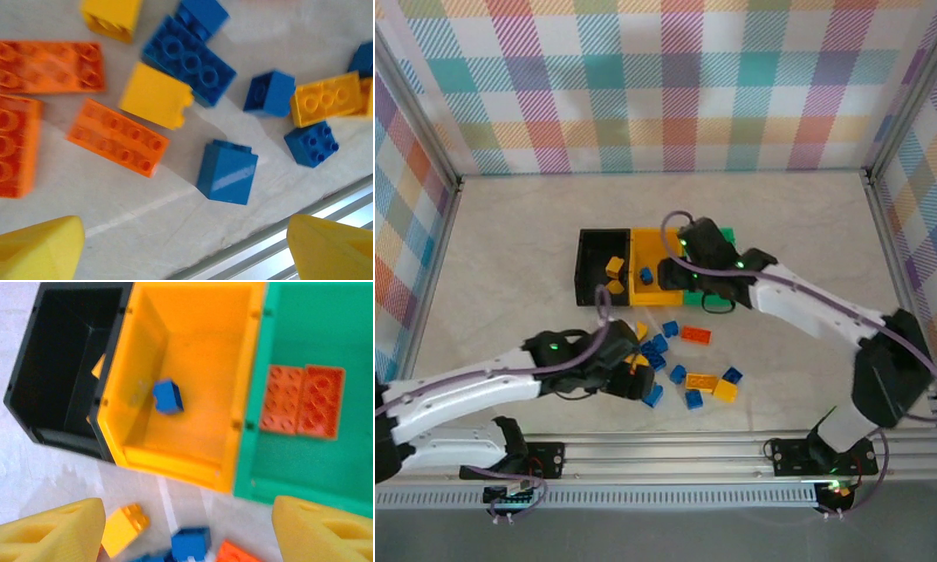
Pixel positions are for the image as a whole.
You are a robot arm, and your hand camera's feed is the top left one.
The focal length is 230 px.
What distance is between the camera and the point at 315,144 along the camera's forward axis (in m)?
0.191

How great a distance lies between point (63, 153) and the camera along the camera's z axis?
0.548 feet

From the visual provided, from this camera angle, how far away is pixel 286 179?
212 mm

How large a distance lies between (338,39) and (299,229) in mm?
208

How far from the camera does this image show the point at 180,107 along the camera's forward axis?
0.152 metres

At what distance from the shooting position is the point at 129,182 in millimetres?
180

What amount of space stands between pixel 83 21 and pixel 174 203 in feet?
0.506

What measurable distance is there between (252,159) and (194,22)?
0.339ft

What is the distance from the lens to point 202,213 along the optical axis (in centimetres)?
19.6

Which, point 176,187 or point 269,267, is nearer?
point 176,187

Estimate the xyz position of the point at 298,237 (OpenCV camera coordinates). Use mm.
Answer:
(43, 36, 85)

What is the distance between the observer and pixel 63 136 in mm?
166

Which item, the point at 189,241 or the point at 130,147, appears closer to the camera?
the point at 130,147

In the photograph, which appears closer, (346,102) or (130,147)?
(130,147)

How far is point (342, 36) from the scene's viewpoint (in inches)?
8.39

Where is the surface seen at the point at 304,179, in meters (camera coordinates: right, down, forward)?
(0.116, 0.037, 0.216)

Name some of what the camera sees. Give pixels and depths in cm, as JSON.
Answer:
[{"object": "longer blue brick", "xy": [189, 62], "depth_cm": 16.2}, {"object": "yellow brick", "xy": [154, 95], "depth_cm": 14.8}, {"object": "orange plate", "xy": [118, 137], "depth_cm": 15.5}]

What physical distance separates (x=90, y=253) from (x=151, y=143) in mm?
102
